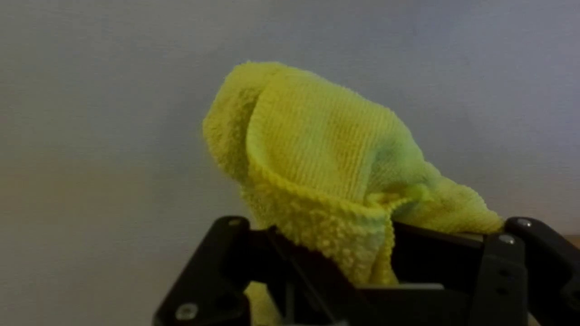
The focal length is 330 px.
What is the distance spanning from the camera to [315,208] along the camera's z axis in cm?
10.7

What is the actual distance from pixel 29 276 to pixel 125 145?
184 mm

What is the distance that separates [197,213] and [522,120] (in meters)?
0.29

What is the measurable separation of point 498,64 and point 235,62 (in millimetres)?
208

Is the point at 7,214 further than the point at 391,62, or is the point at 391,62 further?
the point at 7,214

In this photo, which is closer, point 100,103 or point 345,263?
point 345,263

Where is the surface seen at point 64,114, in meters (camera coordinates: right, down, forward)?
(-0.189, -0.041, 0.276)

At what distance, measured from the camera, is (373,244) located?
0.346 feet

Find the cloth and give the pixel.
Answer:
[317,140]

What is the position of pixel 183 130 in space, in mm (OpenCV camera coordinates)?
(-91, -29, 281)

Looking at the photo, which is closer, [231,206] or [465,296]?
[465,296]

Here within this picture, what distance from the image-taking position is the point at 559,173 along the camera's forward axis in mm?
295

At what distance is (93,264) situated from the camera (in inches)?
12.94

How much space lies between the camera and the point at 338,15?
9.86 inches

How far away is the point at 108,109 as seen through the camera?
27.4 centimetres

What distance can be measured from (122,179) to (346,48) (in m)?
0.22

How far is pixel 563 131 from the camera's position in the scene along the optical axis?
0.28 meters

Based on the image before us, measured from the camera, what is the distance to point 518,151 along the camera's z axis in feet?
0.94
